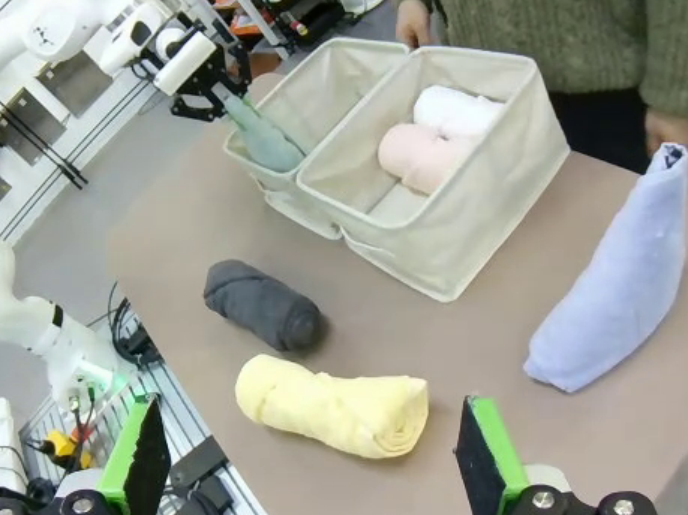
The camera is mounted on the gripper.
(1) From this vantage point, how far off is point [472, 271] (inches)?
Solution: 24.9
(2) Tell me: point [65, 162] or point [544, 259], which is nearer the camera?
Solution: point [544, 259]
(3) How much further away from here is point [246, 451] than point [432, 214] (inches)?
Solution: 3.8
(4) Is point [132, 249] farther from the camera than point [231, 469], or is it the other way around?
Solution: point [132, 249]
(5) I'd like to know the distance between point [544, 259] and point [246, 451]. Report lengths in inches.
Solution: 17.0
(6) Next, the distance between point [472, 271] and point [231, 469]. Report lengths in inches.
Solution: 19.6
